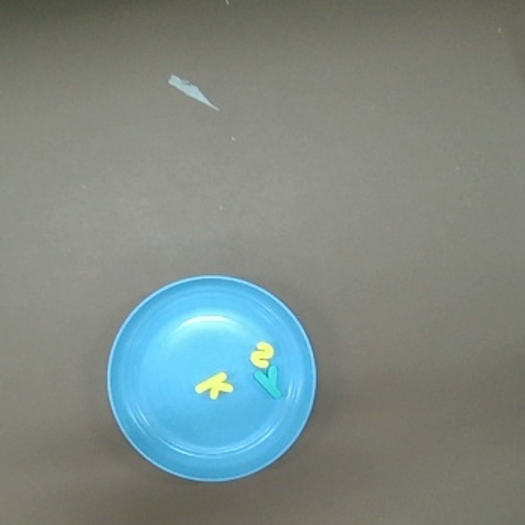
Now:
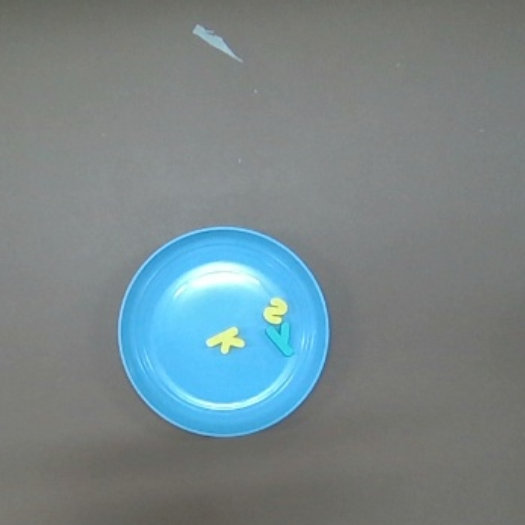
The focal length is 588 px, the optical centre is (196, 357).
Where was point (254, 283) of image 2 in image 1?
[241, 328]
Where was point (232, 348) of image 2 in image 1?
[221, 393]
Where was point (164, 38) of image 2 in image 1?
[140, 89]
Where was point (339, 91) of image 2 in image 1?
[316, 135]
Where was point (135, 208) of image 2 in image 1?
[119, 258]
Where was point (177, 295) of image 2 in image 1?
[165, 343]
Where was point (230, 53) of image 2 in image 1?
[206, 102]
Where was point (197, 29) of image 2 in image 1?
[172, 79]
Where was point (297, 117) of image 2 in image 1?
[275, 162]
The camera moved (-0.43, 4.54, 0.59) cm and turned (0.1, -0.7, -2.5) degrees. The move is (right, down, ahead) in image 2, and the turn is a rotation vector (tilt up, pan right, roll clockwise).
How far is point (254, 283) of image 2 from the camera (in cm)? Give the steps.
In image 1: (241, 328)
Lens distortion: small
Corrected for the turn = (241, 328) rotated by (-0.1, 0.7, 2.5) degrees = (249, 331)
Parallax in y = 331 - 283 = 48 px
Pixels from centre = 331 - 357 = -26 px
Depth = (focal length * move down - pixels from centre * move ahead) / parallax = (588 * 4.54 - (-26) * 0.59) / 48 = (2669.52 - (-15.34)) / 48 = 2684.86 / 48 = 55.9 cm
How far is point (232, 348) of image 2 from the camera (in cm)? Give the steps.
In image 1: (221, 393)
Lens distortion: small
Corrected for the turn = (221, 393) rotated by (-0.1, 0.7, 2.5) degrees = (227, 395)
Parallax in y = 395 - 348 = 47 px
Pixels from centre = 395 - 357 = 38 px
Depth = (focal length * move down - pixels from centre * move ahead) / parallax = (588 * 4.54 - 38 * 0.59) / 47 = (2669.52 - 22.42) / 47 = 2647.1 / 47 = 56.3 cm
